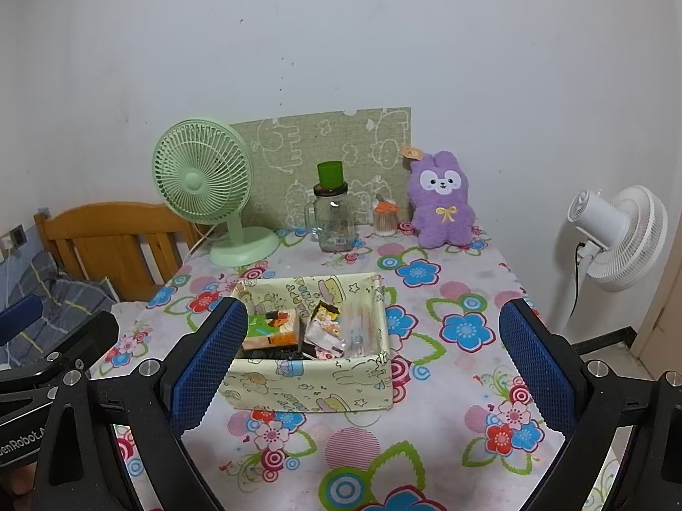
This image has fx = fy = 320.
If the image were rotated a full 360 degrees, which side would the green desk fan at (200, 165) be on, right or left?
left
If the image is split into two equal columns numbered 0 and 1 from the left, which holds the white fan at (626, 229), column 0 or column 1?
column 1
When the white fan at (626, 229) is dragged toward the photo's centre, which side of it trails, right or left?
right
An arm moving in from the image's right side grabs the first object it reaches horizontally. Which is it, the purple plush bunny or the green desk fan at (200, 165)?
the purple plush bunny
